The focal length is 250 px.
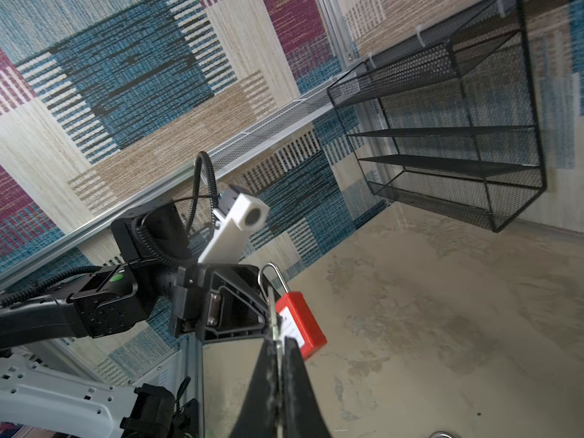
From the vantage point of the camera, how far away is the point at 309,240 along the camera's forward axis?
2.599ft

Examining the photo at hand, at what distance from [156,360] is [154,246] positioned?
0.624 metres

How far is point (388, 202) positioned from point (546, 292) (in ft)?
1.641

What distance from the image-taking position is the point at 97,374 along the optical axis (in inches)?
25.74

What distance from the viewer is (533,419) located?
29.9cm

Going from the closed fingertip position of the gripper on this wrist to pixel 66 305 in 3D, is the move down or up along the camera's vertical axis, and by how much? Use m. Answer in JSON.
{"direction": "down", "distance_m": 0.041}

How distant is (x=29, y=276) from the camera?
0.540 meters

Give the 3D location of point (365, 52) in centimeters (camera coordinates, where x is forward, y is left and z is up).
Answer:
(63.6, -18.7, 40.0)

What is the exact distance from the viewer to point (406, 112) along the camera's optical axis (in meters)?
0.627

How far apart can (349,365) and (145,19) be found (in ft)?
2.546

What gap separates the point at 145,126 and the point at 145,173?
104mm

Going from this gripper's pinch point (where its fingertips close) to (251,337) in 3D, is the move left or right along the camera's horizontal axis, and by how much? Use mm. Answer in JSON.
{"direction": "left", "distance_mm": 30}

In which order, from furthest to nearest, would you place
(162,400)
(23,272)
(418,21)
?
(23,272) → (418,21) → (162,400)

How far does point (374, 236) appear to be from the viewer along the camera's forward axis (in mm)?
698

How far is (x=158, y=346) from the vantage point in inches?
27.53

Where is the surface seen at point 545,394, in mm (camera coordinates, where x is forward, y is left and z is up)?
(311, -298, -194)

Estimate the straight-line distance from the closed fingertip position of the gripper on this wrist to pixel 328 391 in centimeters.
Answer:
40.3

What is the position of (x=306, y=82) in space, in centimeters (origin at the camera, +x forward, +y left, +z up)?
(67.8, -3.9, 35.3)

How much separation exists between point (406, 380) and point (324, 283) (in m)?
0.279

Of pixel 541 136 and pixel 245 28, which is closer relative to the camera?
pixel 541 136

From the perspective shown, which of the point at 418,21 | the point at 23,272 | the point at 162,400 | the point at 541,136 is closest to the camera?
the point at 162,400

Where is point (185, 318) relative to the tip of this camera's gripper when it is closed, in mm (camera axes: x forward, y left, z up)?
(129, 93, -36)

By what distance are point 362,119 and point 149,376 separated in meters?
0.923

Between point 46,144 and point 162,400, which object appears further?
point 46,144

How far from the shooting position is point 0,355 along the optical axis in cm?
28.8

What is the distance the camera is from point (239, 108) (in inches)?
24.79
